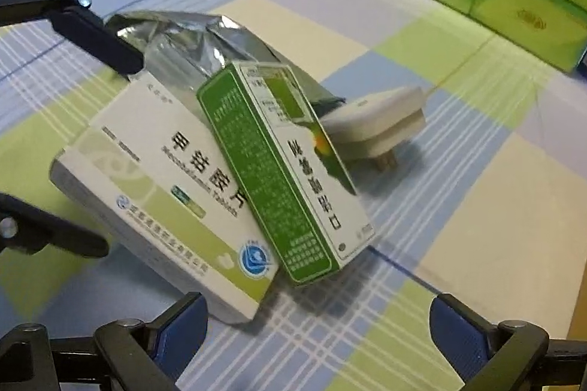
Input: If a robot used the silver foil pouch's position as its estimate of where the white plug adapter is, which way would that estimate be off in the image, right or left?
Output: Left.
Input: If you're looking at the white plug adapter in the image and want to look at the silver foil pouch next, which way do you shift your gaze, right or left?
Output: Left.
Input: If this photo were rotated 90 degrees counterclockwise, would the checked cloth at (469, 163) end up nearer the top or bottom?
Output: Top.
